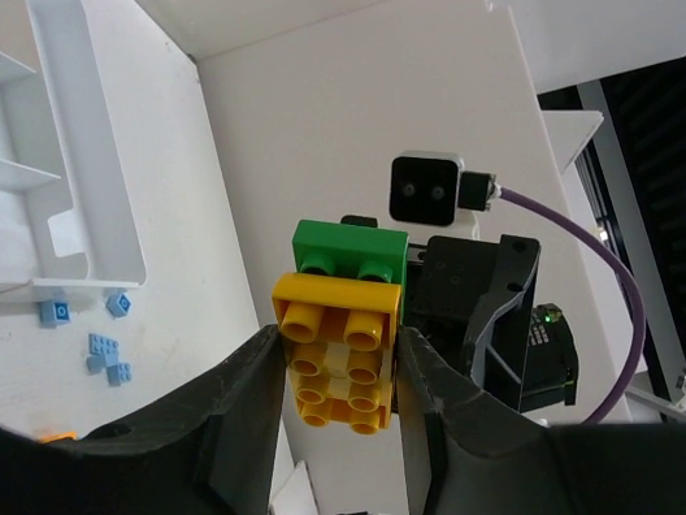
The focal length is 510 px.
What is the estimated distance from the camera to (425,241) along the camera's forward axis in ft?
1.06

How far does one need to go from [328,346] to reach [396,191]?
190 mm

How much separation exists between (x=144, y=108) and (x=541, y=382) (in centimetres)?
55.2

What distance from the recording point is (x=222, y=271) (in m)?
0.74

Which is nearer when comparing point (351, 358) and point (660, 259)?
point (351, 358)

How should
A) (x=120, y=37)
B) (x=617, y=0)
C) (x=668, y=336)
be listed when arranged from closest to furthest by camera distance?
(x=120, y=37) → (x=617, y=0) → (x=668, y=336)

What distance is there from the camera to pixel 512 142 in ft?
2.74

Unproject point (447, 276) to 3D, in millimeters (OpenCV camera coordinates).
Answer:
(56, 10, 271)

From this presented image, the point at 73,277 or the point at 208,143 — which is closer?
the point at 73,277

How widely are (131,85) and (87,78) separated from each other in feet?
0.57

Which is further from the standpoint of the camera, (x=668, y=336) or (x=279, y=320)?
(x=668, y=336)

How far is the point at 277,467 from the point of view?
730 mm

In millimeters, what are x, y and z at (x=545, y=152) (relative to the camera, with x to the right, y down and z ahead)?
(333, -172, 827)

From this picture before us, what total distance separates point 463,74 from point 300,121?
285 millimetres

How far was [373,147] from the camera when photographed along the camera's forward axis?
0.87 metres

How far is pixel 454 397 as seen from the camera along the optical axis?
89mm

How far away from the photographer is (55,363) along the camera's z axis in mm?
364

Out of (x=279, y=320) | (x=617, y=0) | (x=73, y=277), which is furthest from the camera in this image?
(x=617, y=0)

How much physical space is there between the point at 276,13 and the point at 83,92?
0.49 meters

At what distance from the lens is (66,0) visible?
1.484 feet

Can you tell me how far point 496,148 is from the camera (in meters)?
0.84

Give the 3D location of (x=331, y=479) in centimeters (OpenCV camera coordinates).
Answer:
(-1.8, 37.3, 83.9)

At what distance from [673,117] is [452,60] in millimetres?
2868
